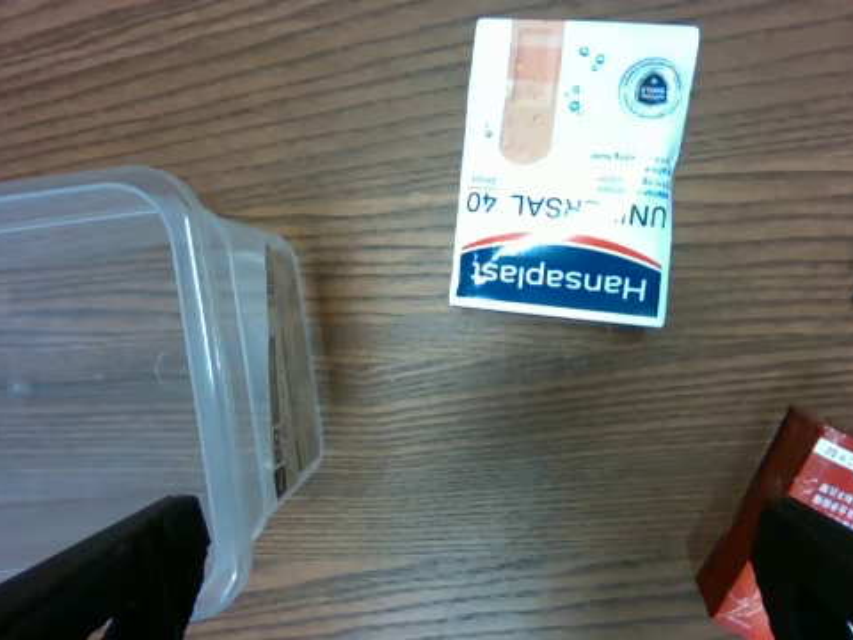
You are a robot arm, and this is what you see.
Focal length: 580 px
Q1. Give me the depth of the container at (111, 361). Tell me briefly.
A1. 0.274 m from the camera.

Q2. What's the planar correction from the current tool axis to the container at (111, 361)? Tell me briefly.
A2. The gripper should go 0.173 m left and 0.062 m down.

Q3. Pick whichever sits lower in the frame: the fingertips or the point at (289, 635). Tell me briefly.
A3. The point at (289, 635) is lower in the frame.

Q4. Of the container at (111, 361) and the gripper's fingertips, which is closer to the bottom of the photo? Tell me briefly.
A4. The gripper's fingertips are closer to the bottom edge than the container at (111, 361).

